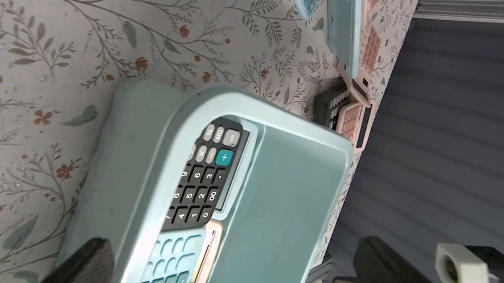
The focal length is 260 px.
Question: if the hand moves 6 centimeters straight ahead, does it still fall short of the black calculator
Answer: yes

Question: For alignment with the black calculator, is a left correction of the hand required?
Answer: yes

